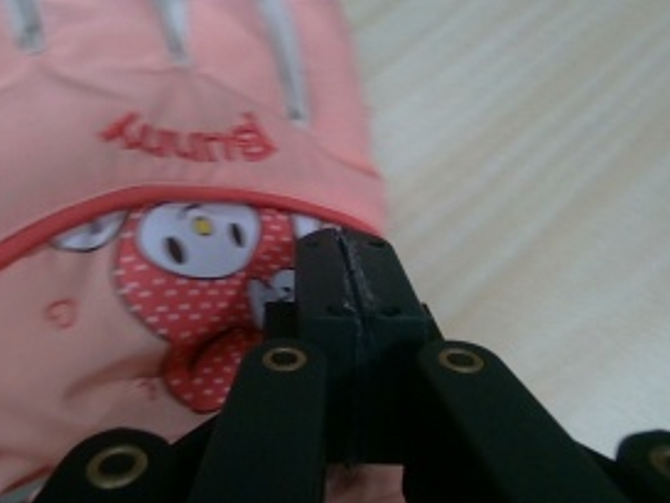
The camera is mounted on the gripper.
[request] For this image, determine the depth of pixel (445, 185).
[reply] 14.3 centimetres
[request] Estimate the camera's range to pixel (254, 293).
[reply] 10.2 centimetres
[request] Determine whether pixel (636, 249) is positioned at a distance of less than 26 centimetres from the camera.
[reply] yes
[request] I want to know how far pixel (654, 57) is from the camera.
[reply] 16.5 centimetres
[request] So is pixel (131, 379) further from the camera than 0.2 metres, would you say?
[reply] no
